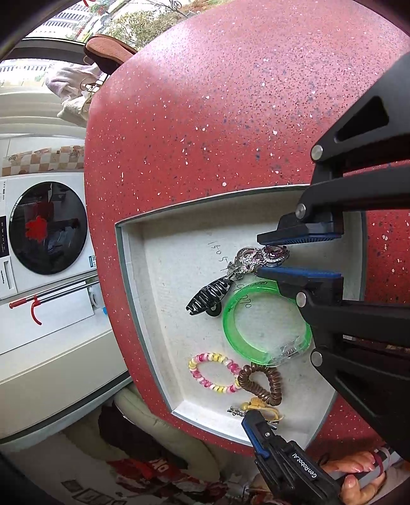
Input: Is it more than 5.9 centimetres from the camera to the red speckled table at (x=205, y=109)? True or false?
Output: True.
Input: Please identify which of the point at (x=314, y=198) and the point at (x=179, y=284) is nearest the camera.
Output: The point at (x=314, y=198).
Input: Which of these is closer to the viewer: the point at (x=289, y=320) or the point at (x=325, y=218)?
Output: The point at (x=325, y=218).
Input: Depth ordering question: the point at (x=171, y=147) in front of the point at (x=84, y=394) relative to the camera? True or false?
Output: True.
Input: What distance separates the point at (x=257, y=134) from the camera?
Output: 13 centimetres.
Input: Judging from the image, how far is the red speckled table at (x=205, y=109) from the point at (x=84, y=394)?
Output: 109 centimetres.
